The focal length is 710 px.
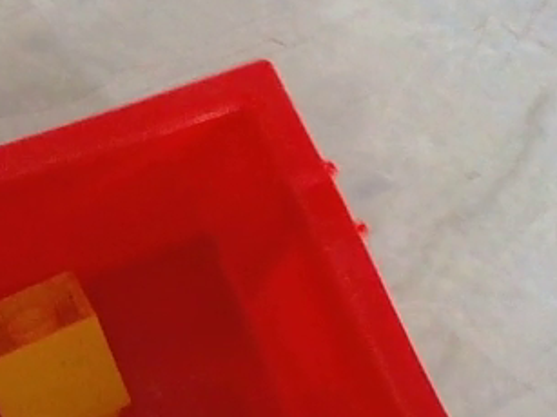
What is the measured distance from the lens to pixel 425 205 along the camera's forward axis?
23.8 cm

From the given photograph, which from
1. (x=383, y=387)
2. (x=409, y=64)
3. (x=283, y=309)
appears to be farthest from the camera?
(x=409, y=64)

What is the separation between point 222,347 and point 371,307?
0.076m

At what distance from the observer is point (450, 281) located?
23.0 centimetres

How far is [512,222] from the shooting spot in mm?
242

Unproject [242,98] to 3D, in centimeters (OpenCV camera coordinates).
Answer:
(-0.8, -2.3, 15.1)

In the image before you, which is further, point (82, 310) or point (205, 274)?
point (205, 274)

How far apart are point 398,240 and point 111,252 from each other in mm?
92

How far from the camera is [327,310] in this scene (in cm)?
15.0

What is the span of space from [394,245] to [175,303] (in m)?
0.072

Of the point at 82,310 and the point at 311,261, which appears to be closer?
the point at 311,261

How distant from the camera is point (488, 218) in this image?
9.48 inches

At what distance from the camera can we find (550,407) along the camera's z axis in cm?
22.2

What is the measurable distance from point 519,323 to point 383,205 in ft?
0.178

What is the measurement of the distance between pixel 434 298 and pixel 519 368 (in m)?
0.032

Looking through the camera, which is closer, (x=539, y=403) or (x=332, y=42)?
(x=539, y=403)

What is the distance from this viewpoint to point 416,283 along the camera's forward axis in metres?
0.228

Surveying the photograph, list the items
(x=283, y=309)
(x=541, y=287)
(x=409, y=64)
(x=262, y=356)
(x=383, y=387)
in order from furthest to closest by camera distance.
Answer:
1. (x=409, y=64)
2. (x=541, y=287)
3. (x=262, y=356)
4. (x=283, y=309)
5. (x=383, y=387)

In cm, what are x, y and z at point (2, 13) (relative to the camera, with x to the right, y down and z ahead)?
(-9.5, -6.8, 23.5)

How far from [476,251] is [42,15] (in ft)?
0.539

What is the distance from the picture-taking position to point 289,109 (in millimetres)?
152

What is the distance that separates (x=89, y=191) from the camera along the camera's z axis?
15.2 cm

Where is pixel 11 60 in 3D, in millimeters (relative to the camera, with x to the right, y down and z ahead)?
(-89, -50, 230)
